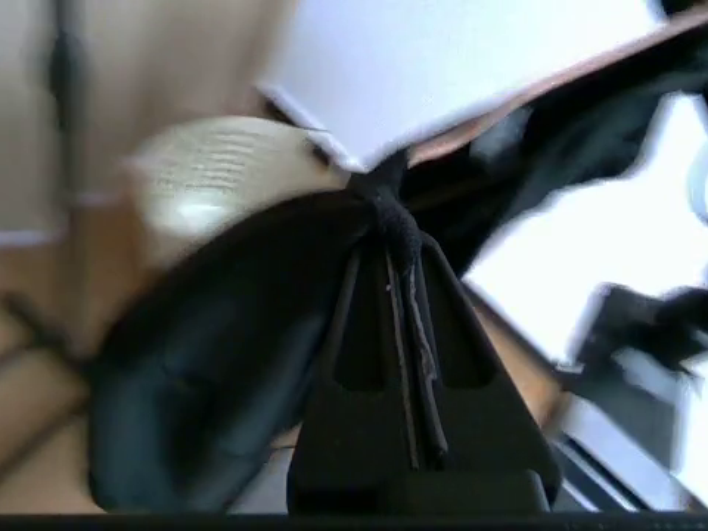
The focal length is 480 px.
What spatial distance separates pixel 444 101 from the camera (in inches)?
50.10

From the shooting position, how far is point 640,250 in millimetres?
1223

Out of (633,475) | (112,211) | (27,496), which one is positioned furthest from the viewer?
(112,211)

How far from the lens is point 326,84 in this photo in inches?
56.78

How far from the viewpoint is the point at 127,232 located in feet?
4.08

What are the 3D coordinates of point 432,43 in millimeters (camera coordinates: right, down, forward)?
(201, -562, 1197)

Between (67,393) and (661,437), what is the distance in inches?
41.74

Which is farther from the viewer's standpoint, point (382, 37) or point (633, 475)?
point (382, 37)

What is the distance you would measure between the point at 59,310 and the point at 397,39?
105.1 centimetres

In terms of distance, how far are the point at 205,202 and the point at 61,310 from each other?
0.45 m

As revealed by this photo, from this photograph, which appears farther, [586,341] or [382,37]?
[382,37]

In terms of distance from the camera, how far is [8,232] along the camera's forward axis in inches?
40.88

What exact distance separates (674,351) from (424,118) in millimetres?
963

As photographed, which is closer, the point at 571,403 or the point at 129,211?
the point at 571,403

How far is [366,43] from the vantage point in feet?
4.25

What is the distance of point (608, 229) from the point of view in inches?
48.80

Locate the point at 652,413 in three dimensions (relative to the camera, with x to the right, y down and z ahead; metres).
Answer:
(0.339, 0.168, 0.530)

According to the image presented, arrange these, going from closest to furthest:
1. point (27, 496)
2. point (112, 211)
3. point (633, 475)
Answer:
point (633, 475)
point (27, 496)
point (112, 211)

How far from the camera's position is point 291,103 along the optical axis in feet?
5.13

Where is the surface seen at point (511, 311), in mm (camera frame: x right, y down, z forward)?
(529, 155, 1588)

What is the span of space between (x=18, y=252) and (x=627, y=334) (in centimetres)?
122.6

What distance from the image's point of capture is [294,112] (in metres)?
1.58

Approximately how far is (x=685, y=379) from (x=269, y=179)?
103.2 cm
